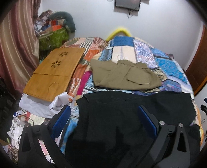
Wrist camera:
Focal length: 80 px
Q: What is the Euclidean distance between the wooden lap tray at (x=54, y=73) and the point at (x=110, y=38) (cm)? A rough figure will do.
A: 124 cm
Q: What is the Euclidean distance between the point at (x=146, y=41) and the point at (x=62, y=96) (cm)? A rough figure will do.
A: 163 cm
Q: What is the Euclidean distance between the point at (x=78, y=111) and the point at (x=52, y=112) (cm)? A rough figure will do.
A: 14 cm
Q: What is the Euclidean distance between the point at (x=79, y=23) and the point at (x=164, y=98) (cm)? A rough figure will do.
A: 158 cm
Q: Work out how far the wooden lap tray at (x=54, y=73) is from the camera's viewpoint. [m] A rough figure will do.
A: 0.40 m
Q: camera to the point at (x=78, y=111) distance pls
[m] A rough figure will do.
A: 0.21 m
